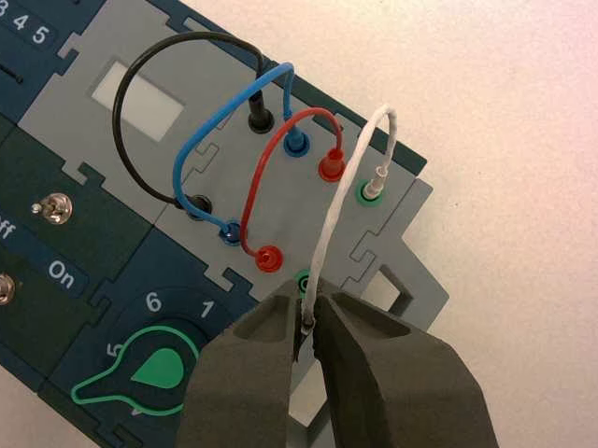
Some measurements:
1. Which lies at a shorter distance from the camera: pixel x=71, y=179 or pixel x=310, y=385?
pixel x=71, y=179
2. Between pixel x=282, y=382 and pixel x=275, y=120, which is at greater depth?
pixel x=275, y=120
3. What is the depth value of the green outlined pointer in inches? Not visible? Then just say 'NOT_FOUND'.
7 inches
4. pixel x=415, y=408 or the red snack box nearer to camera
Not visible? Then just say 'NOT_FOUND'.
NOT_FOUND
